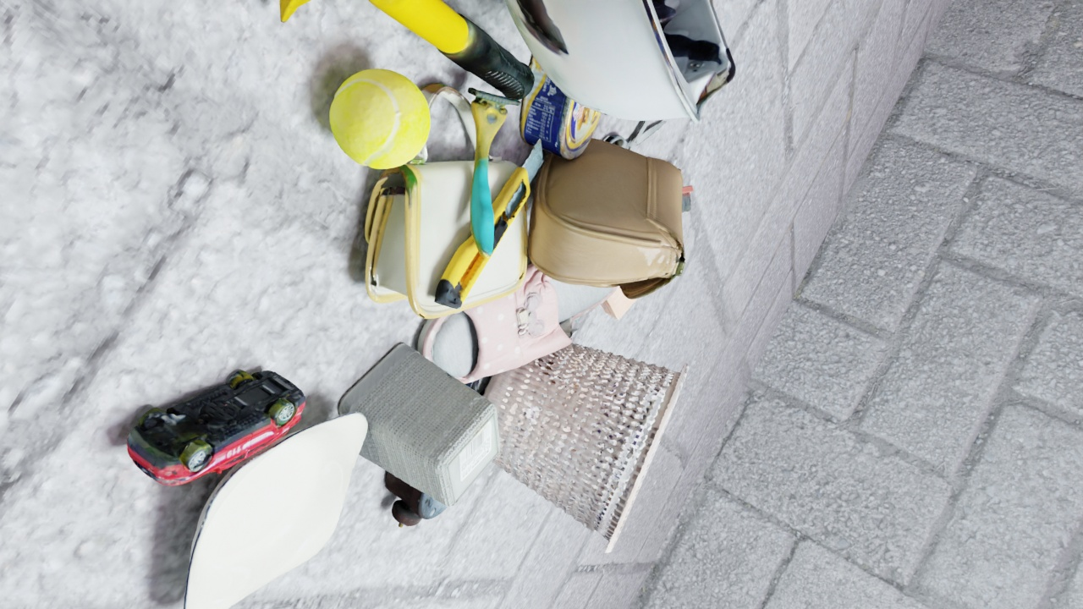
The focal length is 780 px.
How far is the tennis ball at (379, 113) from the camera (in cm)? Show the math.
Edge pixels: (329, 116), (430, 116)
Real span parallel to the image plane: about 6.7 cm
Span in the image = 430 - 329 = 101 px
Distance from the camera = focal length * real span / span in the image = 780 * 6.7 / 101 = 51.7 cm
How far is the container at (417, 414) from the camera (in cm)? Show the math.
Edge pixels: (356, 381), (484, 468)
Real span parallel to the image plane: about 13.9 cm
Span in the image = sqrt((484 - 356)^2 + (468 - 381)^2) = 155 px
Distance from the camera = focal length * real span / span in the image = 780 * 13.9 / 155 = 69.9 cm
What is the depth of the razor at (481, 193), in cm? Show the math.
Edge pixels: (504, 97), (482, 253)
Real span parallel to the image plane: about 12.4 cm
Span in the image = sqrt((504 - 482)^2 + (253 - 97)^2) = 158 px
Distance from the camera = focal length * real span / span in the image = 780 * 12.4 / 158 = 61.2 cm
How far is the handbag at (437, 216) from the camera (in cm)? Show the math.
Edge pixels: (437, 84), (437, 318)
Real span parallel to the image plane: about 19.3 cm
Span in the image = 318 - 84 = 234 px
Distance from the camera = focal length * real span / span in the image = 780 * 19.3 / 234 = 64.3 cm
